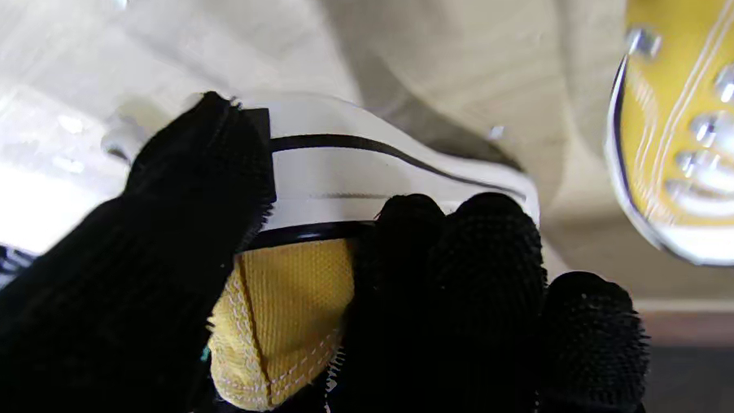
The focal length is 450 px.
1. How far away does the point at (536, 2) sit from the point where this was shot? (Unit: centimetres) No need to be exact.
Around 15 cm.
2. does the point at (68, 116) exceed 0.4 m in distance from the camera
No.
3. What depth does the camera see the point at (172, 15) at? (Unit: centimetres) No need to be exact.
The point at (172, 15) sits about 18 cm away.
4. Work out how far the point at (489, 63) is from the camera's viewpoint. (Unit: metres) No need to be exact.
That's 0.18 m.
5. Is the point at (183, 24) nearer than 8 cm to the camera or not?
No.
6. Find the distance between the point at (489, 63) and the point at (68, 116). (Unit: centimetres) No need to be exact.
25 cm or so.
